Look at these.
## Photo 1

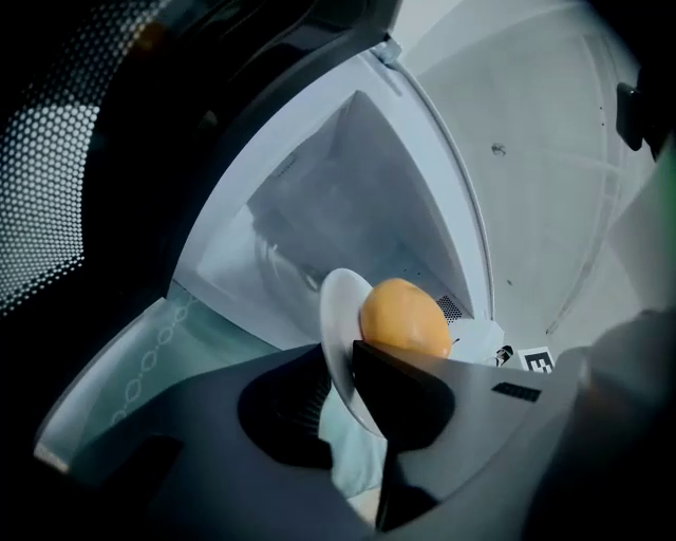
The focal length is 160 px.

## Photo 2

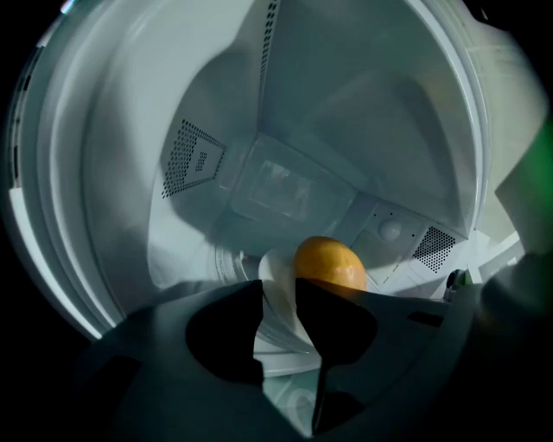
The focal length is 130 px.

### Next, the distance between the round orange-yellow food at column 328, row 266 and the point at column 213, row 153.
0.173 m

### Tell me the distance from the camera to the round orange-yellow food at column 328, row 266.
0.104 m

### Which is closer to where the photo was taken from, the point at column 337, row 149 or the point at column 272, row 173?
the point at column 337, row 149

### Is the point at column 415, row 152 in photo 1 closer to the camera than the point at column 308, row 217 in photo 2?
yes

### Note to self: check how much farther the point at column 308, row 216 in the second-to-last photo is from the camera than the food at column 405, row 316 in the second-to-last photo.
0.241 m

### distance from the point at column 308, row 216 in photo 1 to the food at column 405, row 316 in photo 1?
0.309 m

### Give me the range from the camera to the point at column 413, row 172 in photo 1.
0.093 m

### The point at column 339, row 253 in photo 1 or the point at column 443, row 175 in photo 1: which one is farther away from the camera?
the point at column 339, row 253 in photo 1

